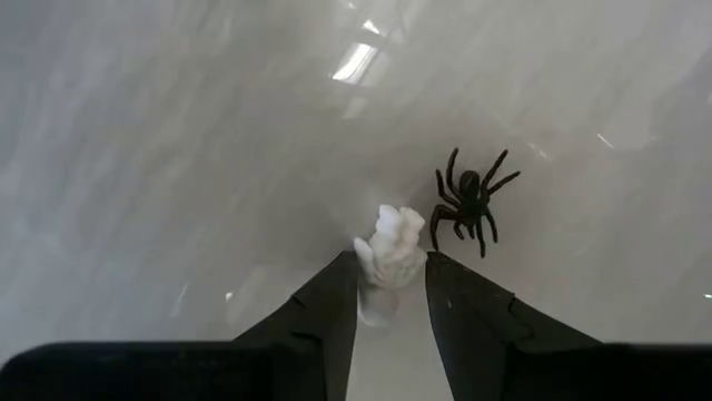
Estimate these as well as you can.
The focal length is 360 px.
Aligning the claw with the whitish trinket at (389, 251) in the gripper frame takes 2 mm left and 9 mm up.
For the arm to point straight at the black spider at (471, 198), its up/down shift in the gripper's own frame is 20 mm up.
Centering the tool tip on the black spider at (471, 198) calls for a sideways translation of 23 mm right.
